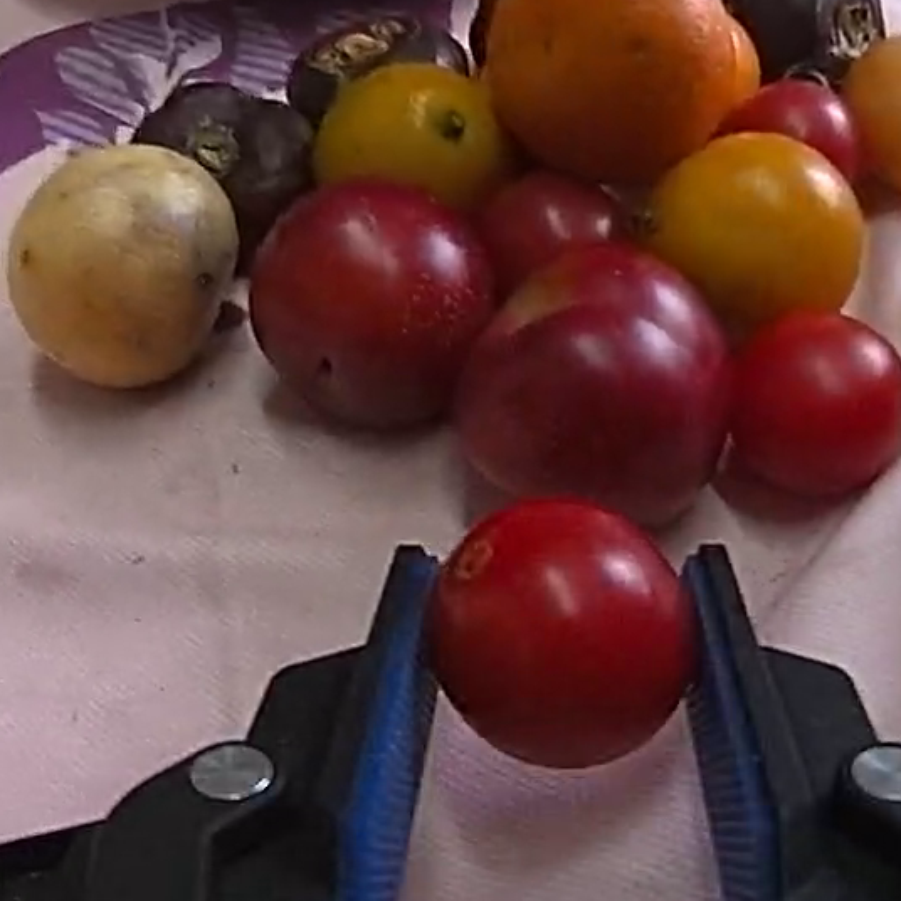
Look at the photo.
If a visual-servo error is the red tomato at <557, 611>'s pixel position minus the pale yellow round fruit at <118, 269>'s, does the x part of that error point right or left?
Right.

If someone looks at this photo as it is, which side, right or left, should they search for the pale yellow round fruit at <118, 269>?
Left.

Suppose a depth sensor's output is colored so far things are bright and near things are dark. Which of the pale yellow round fruit at <118, 269> or the red tomato at <557, 611> shows up darker?
The red tomato.

